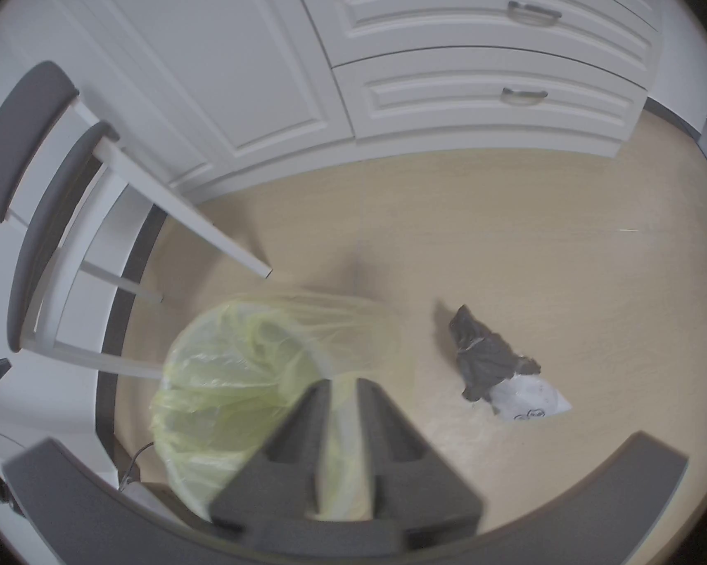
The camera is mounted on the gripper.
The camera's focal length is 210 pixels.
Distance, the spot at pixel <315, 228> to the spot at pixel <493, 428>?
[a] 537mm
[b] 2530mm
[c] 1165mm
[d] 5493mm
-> [a] 537mm
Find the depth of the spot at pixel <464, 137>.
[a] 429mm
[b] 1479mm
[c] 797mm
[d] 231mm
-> [a] 429mm
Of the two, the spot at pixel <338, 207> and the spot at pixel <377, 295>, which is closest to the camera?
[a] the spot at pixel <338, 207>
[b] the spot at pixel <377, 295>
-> [b] the spot at pixel <377, 295>
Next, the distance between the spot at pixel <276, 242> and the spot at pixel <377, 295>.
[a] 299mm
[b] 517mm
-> [a] 299mm
